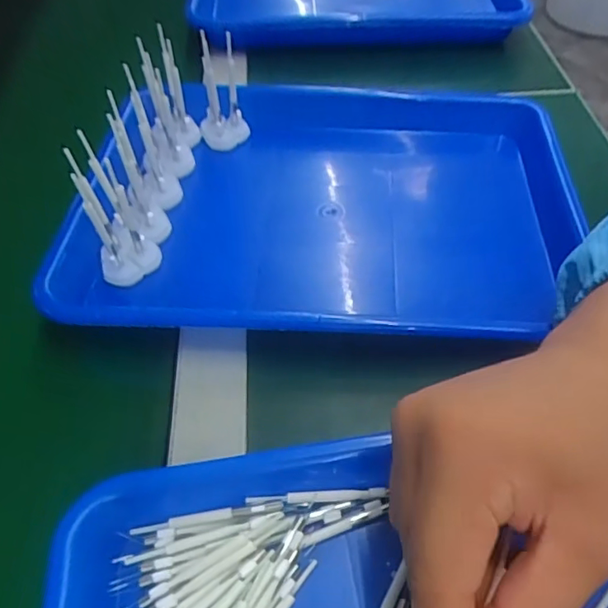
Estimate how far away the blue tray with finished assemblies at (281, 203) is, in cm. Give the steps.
Edge pixels: (69, 210), (587, 224)
Actual span ≈ 35.5 cm
Span in pixels = √((587 − 69)² + (224 − 210)²) = 518 px
Focal length ≈ 540 px
Distance = focal length × actual span / span in pixels = 540 × 35.5 / 518 = 37.0 cm
